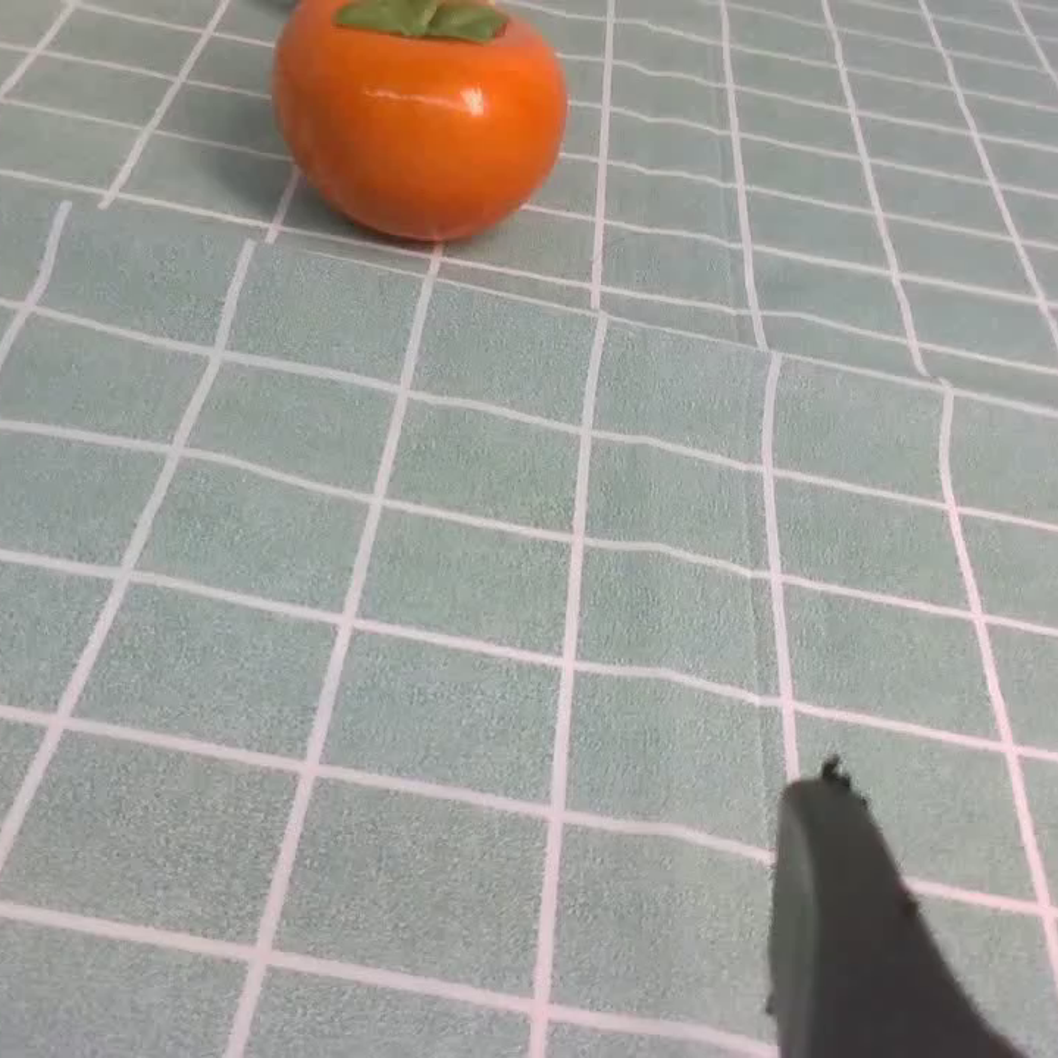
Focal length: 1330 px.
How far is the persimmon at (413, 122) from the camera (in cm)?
36.9
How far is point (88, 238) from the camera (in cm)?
34.8
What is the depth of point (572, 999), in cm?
22.8
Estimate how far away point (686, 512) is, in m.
0.323
